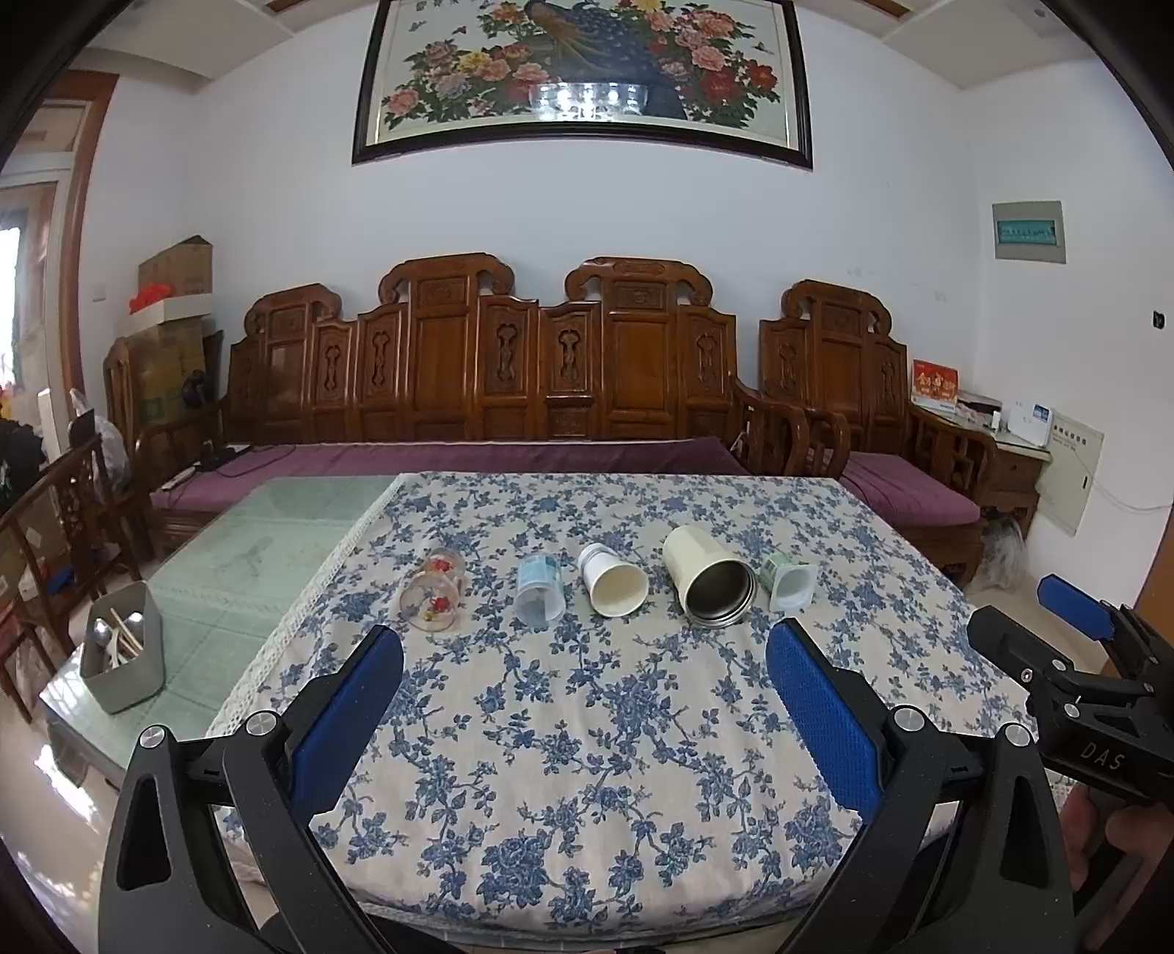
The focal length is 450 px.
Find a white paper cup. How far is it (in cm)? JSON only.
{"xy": [617, 584], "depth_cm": 51.4}
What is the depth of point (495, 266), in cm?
142.3
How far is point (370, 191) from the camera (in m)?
1.314
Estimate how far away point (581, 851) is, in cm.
25.7
